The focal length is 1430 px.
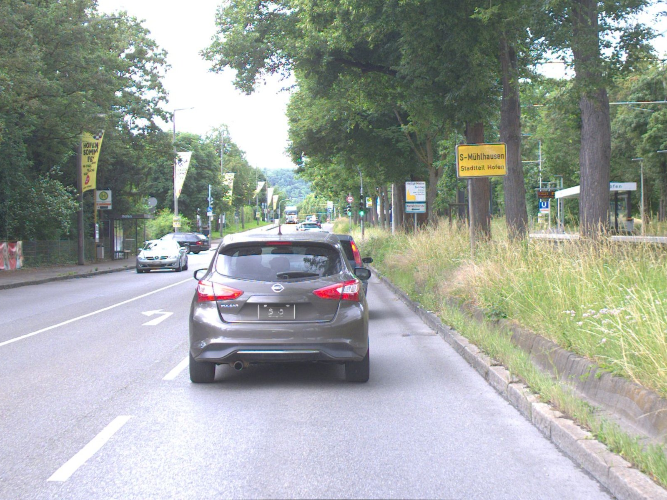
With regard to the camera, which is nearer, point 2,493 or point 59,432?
point 2,493

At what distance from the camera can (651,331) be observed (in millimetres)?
10625

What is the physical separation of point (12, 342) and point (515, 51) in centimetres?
1530

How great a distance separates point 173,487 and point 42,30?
3970 cm

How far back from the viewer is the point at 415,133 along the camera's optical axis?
56191mm

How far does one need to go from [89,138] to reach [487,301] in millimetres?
42784

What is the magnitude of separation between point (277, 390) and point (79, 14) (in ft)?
139

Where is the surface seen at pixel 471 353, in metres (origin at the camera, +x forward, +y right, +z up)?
(17.59, 1.70, -1.26)

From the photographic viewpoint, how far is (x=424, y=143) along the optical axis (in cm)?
5600

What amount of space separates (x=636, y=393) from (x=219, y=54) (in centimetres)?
2961

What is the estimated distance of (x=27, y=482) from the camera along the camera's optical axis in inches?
331

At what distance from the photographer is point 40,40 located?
46091 mm

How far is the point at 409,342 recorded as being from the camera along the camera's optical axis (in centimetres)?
1948

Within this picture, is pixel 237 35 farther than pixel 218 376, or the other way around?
pixel 237 35

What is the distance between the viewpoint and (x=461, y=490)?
333 inches

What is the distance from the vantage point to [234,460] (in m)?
9.38

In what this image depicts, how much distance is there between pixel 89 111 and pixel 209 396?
4356 centimetres

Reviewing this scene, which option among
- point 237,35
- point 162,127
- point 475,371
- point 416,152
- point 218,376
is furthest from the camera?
point 162,127

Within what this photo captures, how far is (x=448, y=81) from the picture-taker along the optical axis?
41586 mm

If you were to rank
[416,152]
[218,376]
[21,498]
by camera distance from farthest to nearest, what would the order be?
1. [416,152]
2. [218,376]
3. [21,498]

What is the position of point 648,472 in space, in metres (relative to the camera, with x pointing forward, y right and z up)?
(8.06, 1.78, -1.25)

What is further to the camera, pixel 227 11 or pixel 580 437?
pixel 227 11

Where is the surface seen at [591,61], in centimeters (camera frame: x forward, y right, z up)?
(2083, 376, 274)
